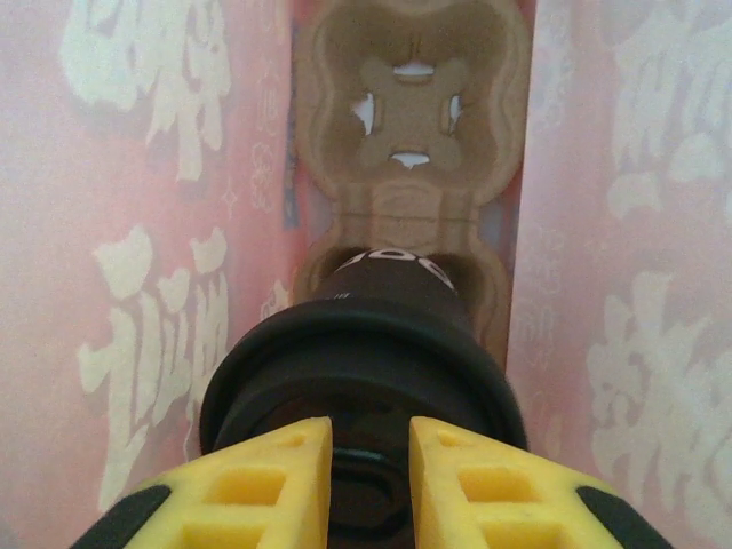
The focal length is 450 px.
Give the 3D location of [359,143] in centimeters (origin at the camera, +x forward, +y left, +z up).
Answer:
(21.0, 0.5, 6.0)

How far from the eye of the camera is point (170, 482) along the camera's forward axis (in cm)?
6.5

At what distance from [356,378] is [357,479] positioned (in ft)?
0.07

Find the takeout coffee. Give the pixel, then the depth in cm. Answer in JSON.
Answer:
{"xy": [376, 332], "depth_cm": 10.7}

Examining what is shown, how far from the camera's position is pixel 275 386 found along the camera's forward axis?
97 millimetres

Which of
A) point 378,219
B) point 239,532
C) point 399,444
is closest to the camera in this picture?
point 239,532

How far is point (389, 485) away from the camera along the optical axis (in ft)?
0.31

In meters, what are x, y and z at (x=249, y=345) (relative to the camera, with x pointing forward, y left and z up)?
(0.108, 0.029, -0.018)

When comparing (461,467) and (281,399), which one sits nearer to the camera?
(461,467)

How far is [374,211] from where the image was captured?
8.08 inches

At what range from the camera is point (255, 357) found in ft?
0.36

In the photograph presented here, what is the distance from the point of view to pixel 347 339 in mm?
106

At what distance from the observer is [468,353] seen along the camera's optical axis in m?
0.10

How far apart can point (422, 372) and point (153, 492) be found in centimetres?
5.8

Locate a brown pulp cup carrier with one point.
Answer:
(410, 137)

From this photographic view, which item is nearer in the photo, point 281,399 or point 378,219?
point 281,399

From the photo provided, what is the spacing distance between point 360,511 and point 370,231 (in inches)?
5.13

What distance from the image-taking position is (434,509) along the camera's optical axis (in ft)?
0.20

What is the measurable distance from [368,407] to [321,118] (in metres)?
0.14
